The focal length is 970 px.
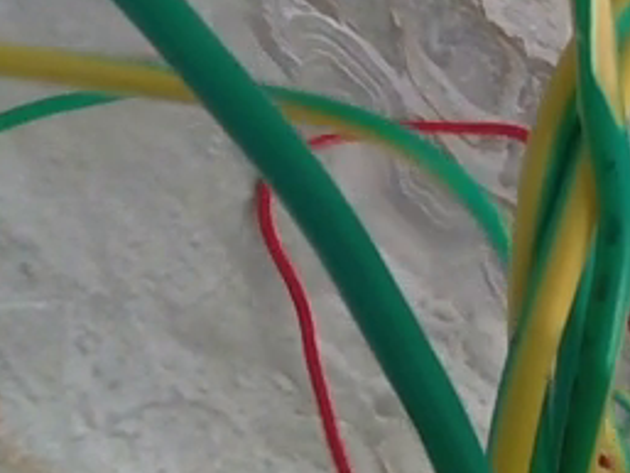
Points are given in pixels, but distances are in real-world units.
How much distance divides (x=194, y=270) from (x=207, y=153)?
2.3 cm

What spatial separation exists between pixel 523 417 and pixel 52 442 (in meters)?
0.13

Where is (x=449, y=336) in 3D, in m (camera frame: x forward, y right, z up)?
(0.239, 0.034, -0.025)

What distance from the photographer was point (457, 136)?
0.24 m

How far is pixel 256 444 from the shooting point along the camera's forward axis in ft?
0.67

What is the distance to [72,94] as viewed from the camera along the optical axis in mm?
179

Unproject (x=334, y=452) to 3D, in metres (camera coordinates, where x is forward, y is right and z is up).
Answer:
(0.215, 0.005, -0.046)

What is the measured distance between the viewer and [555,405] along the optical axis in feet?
0.21

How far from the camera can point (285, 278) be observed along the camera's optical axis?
8.12 inches

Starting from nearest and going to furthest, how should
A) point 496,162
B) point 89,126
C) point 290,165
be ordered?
point 290,165 → point 89,126 → point 496,162

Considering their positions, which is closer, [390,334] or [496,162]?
[390,334]

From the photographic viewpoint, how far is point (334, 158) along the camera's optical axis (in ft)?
0.70

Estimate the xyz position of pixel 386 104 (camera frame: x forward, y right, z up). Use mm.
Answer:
(223, 17, 31)

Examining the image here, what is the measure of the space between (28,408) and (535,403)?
128mm

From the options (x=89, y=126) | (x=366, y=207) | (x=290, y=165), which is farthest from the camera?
(x=366, y=207)

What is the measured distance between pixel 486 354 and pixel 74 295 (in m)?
0.11

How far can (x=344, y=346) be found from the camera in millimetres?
218

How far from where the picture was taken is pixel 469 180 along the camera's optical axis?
238 millimetres

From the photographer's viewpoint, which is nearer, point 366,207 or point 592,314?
point 592,314

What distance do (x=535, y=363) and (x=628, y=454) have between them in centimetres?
24.5

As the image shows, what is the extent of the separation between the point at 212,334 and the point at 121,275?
0.074ft

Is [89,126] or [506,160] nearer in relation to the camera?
[89,126]

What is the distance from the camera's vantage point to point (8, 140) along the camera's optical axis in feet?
0.56
